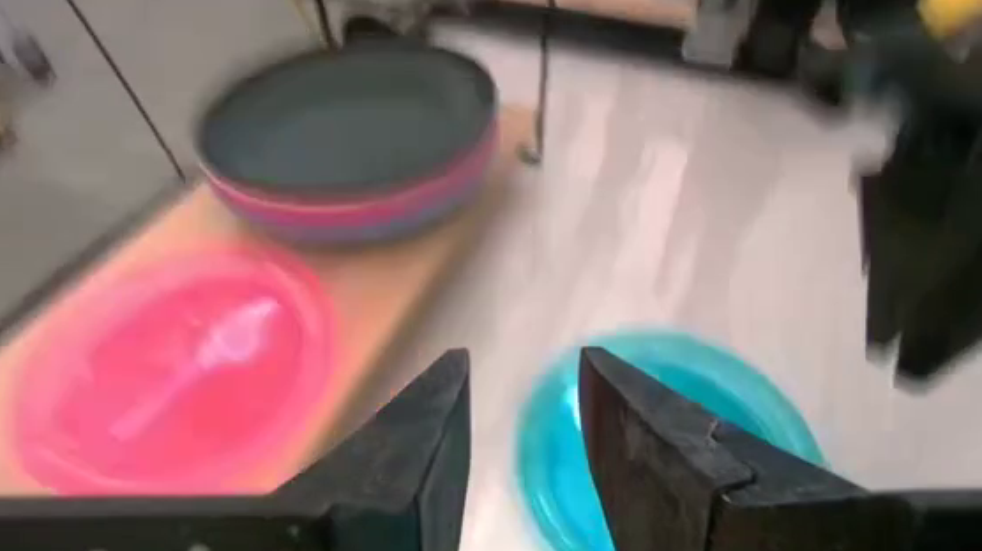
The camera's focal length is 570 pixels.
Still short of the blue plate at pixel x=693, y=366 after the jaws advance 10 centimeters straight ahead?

yes

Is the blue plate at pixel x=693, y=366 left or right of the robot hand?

right

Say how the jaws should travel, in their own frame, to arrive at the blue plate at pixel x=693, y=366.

11.5 centimeters to the right, 11.1 centimeters down, 20.2 centimeters forward

